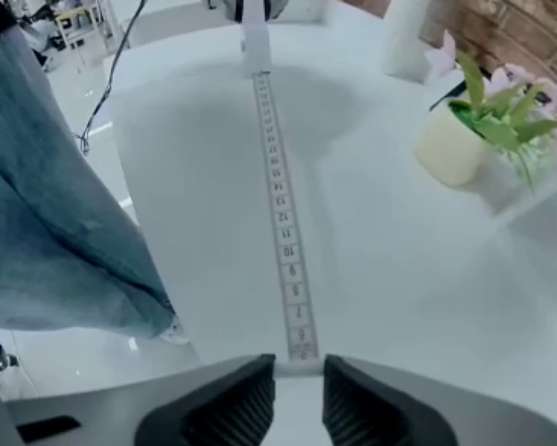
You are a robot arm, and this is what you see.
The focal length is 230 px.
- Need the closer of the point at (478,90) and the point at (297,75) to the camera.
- the point at (478,90)
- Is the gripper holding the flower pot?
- No, the pot is standing away from the gripper.
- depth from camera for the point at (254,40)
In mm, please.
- 191 mm
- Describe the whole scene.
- A white tabletop fills most of the view, with a strip of printed numbers leading away from the dark, ridged gripper fingers at the bottom edge. A plant with green leaves and pale flowers sits in a cream pot on the right, near a brick-patterned surface. On the left, someone in blue jeans is beside the table, with a shiny pale floor and a dark cable behind.
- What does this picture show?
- A gripper's view of a white table with a numbered measuring strip running along it, a potted plant to the right and a person's leg in jeans to the left.
